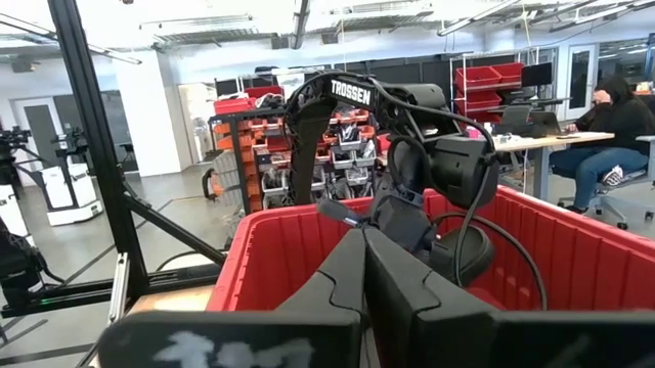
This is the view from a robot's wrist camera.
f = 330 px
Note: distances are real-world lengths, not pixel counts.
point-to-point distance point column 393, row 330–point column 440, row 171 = 0.336 meters
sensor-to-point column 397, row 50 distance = 4.964 meters
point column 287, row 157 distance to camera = 2.443 meters
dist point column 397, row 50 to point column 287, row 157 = 3.394 meters
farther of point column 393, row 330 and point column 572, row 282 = Point column 572, row 282
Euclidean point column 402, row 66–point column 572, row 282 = 4.760 meters
